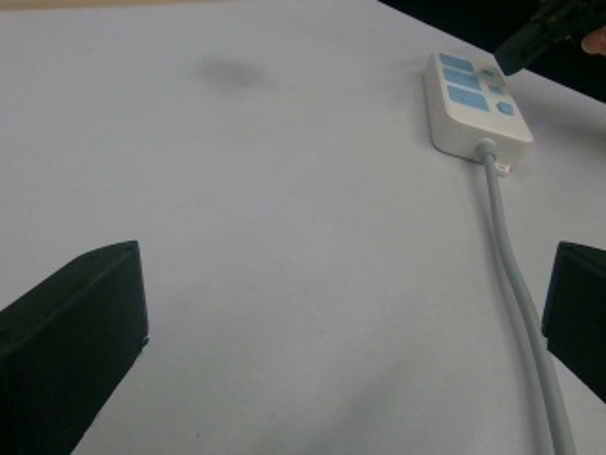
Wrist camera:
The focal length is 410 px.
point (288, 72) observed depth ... 37.1 centimetres
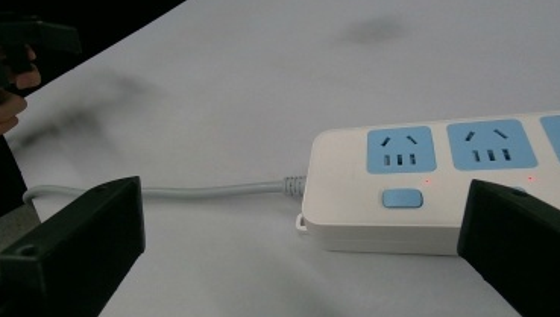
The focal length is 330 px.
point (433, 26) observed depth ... 30.6 centimetres
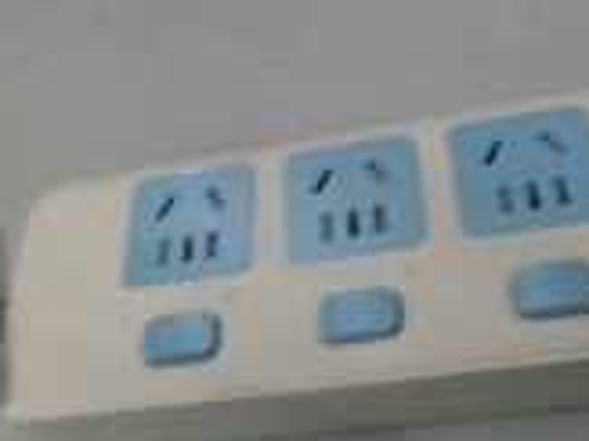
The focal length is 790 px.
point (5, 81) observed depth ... 30.1 centimetres
